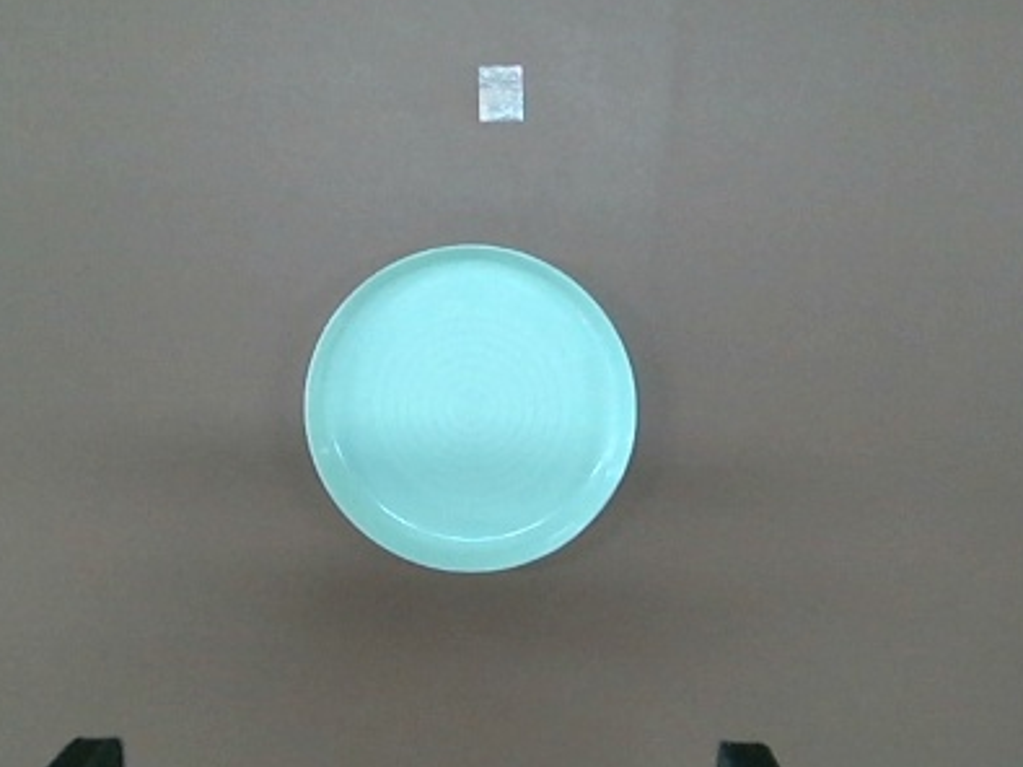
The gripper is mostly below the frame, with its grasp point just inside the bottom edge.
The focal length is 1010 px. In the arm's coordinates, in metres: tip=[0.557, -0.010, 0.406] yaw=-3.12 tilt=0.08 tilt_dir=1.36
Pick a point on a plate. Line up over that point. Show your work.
Plate: pixel (470, 379)
Where the gripper would land: (482, 373)
Offset right in the image ≈ -0.007 m
Offset up in the image ≈ -0.004 m
Image right, in the arm's axes = (cos(yaw), sin(yaw)) = (cos(-3.12), sin(-3.12)) = (-1.000, -0.022)
Image up, in the arm's axes = (-sin(yaw), cos(yaw)) = (0.022, -1.000)
Move = offset right * image right + offset up * image up = -0.007 * (-1.000, -0.022) + (-0.004) * (0.022, -1.000) = (0.007, 0.004) m
Goal = tip + move = (0.557, -0.010) + (0.007, 0.004) = (0.564, -0.006) m
Length of the move = sqrt(0.007^2 + 0.004^2) = 0.008 m
Lined up to begin with (within 0.02 m)? 0.008 < 0.02, so yes
